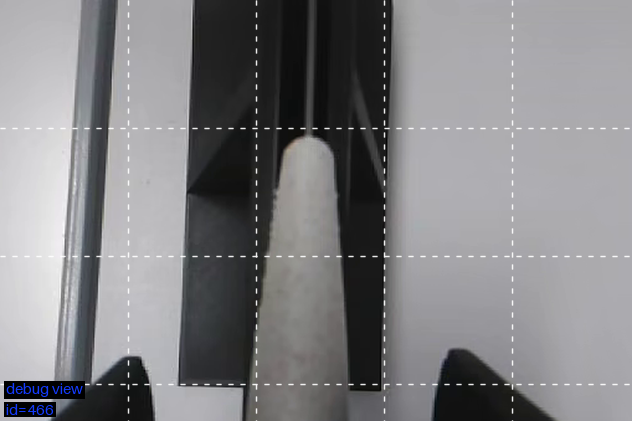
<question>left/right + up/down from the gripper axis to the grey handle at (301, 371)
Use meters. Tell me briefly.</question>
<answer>Shift it 0.000 m to the right and 0.018 m up.</answer>
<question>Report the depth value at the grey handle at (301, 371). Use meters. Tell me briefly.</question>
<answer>0.099 m.</answer>
